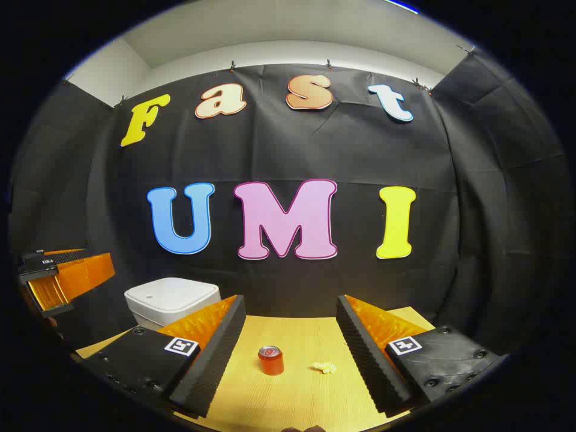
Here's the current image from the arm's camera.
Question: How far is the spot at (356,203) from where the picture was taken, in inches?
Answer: Roughly 24.6 in.

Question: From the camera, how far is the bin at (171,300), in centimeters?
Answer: Roughly 30.7 cm.

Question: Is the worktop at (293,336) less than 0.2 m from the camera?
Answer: No.

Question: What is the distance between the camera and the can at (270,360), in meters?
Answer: Roughly 0.329 m.

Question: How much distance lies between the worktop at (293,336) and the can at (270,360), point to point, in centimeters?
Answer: Roughly 25.0 cm.

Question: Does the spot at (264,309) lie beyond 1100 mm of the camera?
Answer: No.

